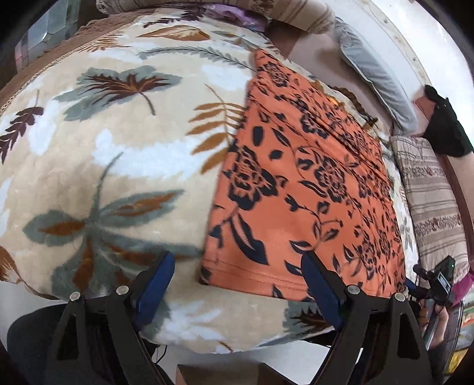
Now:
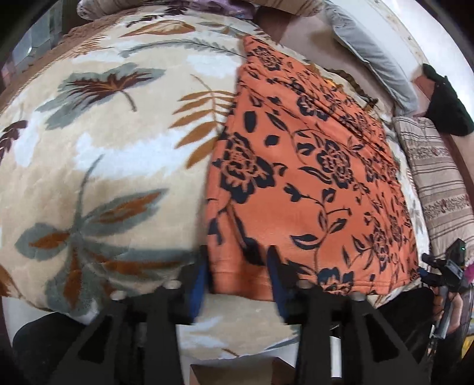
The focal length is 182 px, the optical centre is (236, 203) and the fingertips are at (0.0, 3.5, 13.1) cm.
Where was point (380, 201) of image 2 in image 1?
[371, 216]
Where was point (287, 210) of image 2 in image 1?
[286, 218]
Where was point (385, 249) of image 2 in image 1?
[373, 261]
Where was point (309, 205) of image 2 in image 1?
[305, 215]
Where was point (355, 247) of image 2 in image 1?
[345, 255]
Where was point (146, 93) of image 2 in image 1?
[164, 98]
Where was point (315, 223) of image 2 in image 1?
[310, 231]
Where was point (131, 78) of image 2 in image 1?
[150, 82]
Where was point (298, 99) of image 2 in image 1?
[301, 116]
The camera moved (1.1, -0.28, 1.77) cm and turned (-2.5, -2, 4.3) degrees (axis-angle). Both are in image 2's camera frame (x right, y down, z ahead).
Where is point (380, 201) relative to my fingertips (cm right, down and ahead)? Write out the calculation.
Same point in image 1: (371, 216)
Lens distortion: too large to triangulate
Depth ~ 23.8 cm
Right of the camera ~ 24.5 cm
Down from the camera ~ -0.4 cm
From the fingertips = (right, down, depth) - fingertips = (24.5, -0.4, 23.8) - (0.0, 3.5, 13.1) = (24.5, -3.9, 10.7) cm
Would the fingertips close on that exact spot? no
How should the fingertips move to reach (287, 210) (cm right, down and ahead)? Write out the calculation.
Same point in image 1: (286, 218)
Lens distortion: small
Without the rotation = (286, 218) rotated by (2.5, 2, -4.3) degrees = (293, 206)
Shift in x = 293 - 287 = 6 px, too small to triangulate
Depth ~ 15.0 cm
Right of the camera = (x - centre x) * depth / focal length = (287 - 236) * 15.0 / 182 = 4.2 cm
Down from the camera = (y - centre y) * depth / focal length = (210 - 203) * 15.0 / 182 = 0.6 cm
From the fingertips = (right, down, depth) - fingertips = (4.2, 0.6, 15.0) - (0.0, 3.5, 13.1) = (4.2, -2.9, 1.9) cm
Would the fingertips close on that exact spot? no
